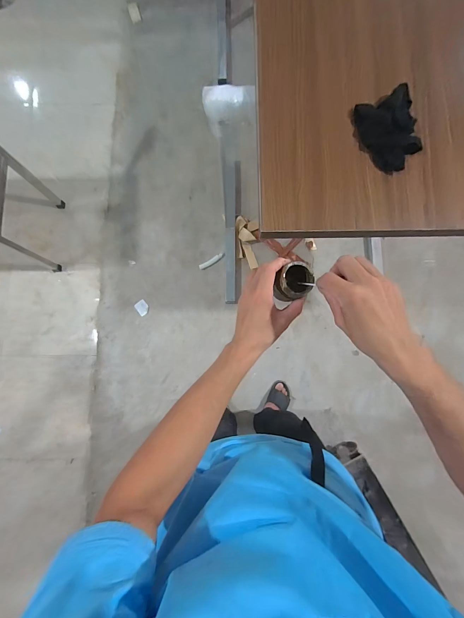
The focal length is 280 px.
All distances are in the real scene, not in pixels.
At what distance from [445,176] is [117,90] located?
193.6cm

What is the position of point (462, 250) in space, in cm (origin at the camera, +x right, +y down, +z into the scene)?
(118.5, -29.9, 143.0)

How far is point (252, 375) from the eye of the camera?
55.70 inches

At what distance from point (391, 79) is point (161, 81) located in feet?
4.328

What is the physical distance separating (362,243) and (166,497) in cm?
145.4

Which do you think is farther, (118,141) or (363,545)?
(118,141)

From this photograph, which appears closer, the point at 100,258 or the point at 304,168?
the point at 304,168

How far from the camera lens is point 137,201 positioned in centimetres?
158.2

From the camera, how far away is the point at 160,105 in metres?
1.528

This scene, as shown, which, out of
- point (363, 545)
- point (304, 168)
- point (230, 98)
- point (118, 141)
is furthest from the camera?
point (118, 141)

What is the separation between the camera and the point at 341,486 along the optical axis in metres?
0.479

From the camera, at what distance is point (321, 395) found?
143.9 cm

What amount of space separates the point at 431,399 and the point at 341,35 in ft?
2.817

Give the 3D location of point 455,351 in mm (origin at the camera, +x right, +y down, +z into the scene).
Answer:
(1128, 215, 1399)

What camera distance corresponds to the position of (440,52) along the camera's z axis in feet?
2.209

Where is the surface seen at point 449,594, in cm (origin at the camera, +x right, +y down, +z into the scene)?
(102.1, 134.1, 130.4)

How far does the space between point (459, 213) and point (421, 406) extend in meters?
0.525

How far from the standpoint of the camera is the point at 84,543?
258mm

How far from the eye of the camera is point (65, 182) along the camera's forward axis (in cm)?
160.2

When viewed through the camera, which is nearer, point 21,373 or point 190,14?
point 21,373

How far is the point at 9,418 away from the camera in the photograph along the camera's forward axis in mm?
1360

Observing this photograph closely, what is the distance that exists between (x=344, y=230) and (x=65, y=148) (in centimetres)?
180.9

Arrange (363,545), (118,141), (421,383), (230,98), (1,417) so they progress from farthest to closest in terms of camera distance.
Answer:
(118,141) > (1,417) > (230,98) > (421,383) > (363,545)
